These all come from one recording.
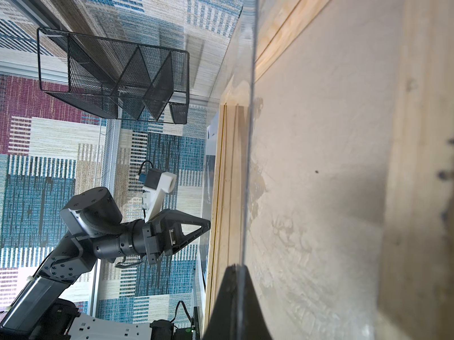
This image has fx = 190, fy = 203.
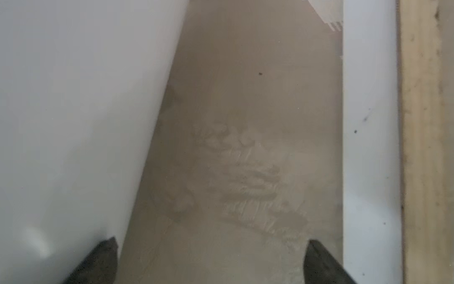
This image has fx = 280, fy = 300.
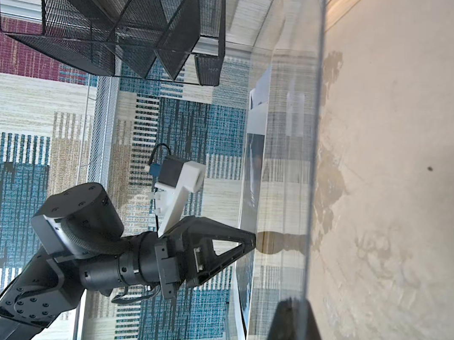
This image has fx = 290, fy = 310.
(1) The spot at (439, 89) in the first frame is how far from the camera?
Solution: 0.057 m.
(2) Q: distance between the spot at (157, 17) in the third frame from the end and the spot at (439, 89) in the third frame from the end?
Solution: 0.529 m.
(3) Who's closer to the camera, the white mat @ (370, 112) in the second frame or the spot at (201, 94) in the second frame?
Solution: The white mat @ (370, 112) in the second frame.
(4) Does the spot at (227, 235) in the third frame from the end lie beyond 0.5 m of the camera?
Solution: Nope.
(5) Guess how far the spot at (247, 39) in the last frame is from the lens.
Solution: 0.769 m.
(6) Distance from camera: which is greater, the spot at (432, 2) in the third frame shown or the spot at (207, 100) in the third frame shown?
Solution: The spot at (207, 100) in the third frame shown.
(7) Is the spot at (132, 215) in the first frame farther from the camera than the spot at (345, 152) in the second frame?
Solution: Yep.
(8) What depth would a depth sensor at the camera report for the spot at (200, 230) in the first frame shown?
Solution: 0.357 m.
